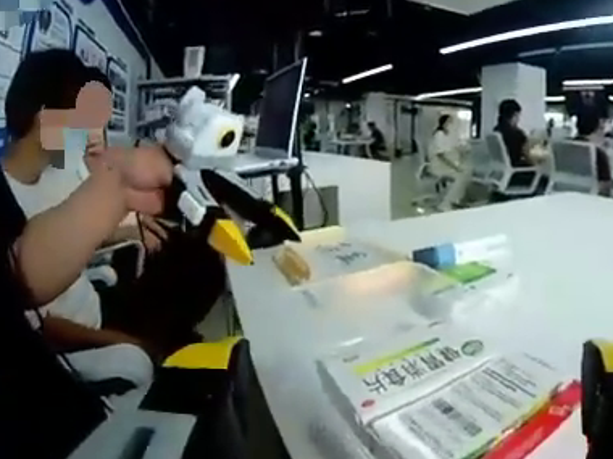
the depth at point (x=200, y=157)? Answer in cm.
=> 35.0
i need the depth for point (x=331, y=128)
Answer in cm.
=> 505.3
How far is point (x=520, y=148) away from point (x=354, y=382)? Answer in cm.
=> 338.8
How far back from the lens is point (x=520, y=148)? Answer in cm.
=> 277.4
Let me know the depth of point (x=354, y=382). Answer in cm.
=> 19.7
